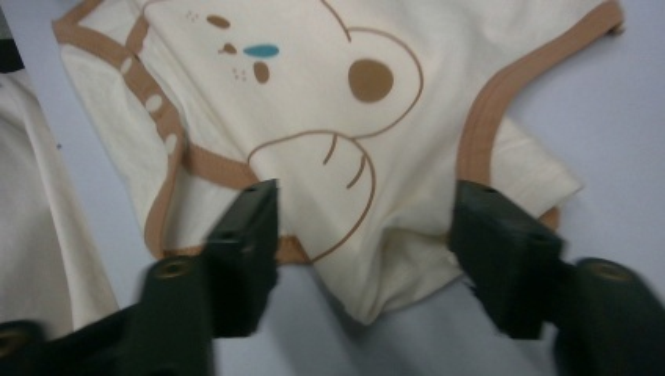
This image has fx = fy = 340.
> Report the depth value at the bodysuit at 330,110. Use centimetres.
15.4 centimetres
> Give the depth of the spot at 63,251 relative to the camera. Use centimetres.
16.2 centimetres
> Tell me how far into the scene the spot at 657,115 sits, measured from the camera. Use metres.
0.141 metres
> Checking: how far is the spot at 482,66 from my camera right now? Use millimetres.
157 millimetres
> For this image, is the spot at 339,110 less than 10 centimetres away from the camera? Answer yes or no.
No
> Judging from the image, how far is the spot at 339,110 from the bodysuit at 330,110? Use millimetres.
4 millimetres
